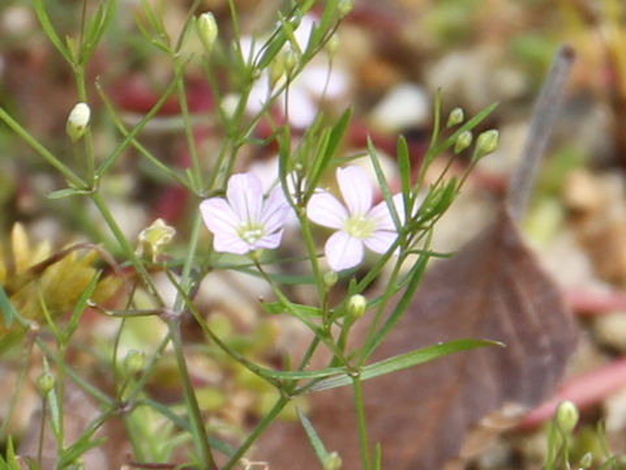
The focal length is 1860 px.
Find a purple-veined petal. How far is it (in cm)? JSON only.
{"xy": [355, 189], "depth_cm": 14.5}
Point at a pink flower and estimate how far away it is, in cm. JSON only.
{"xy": [354, 219], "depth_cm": 14.4}
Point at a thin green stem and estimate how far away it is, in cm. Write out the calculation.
Position in the image: (188, 131)
Endpoints: (176, 60), (198, 189)
Apparent size = sqrt((198 - 176)^2 + (189 - 60)^2) = 131 px
True size: about 1.0 cm
Distance = focal length * true size / apparent size = 1860 * 1.0 / 131 = 14.2 cm
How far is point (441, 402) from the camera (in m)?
0.187
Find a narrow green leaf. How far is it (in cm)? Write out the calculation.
Position in the image: (404, 362)
Endpoints: (311, 388), (501, 344)
Apparent size = sqrt((501 - 311)^2 + (388 - 344)^2) = 195 px
True size: about 1.5 cm
Distance = focal length * true size / apparent size = 1860 * 1.5 / 195 = 14.3 cm
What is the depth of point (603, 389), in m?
0.205
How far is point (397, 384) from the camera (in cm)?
18.8
